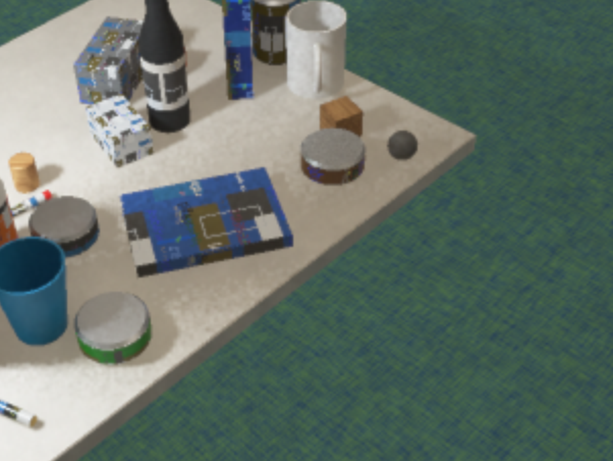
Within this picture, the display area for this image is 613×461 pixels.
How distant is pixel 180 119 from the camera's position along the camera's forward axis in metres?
1.386

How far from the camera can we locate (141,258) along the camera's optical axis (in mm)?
1190

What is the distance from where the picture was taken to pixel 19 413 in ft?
3.389

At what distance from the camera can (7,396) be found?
1065 millimetres

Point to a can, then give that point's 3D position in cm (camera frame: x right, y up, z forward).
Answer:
(332, 156), at (3.3, 9.6, 130.4)

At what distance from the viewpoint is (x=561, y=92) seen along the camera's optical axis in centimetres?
282.4

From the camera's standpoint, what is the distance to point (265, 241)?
1.215 meters

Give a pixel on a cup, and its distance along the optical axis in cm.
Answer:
[29,272], 112.4 cm

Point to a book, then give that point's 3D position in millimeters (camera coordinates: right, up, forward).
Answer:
[204,221], at (-127, 11, 1237)

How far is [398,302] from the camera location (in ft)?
7.427

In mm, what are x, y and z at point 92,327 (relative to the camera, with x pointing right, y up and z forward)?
(-237, -107, 1092)

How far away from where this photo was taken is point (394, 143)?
1328mm

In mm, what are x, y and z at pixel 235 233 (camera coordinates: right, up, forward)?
(-88, -4, 1221)
